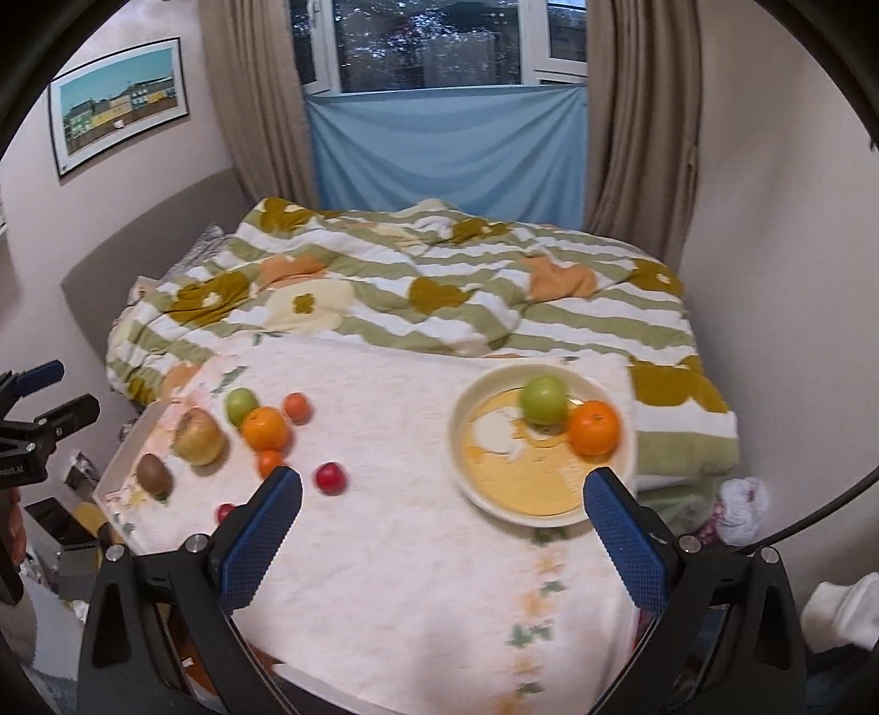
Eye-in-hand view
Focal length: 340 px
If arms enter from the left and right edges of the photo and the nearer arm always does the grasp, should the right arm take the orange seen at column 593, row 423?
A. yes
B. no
A.
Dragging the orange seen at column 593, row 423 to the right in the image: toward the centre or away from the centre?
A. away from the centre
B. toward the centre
A.
